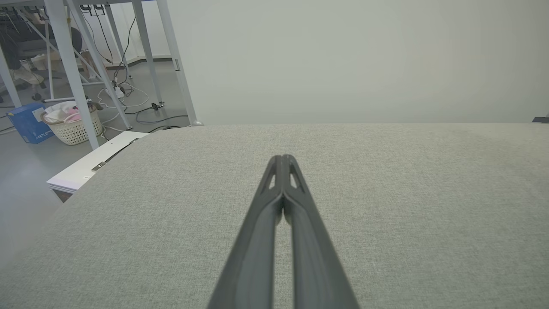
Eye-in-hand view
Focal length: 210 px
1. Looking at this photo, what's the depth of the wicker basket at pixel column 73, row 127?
1.101 m
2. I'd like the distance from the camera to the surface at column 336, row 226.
0.242 m
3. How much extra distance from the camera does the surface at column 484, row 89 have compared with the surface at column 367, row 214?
0.343 m
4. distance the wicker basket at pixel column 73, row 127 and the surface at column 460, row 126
1.647 m
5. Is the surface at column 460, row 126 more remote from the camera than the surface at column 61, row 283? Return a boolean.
true
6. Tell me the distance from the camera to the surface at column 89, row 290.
0.198 m
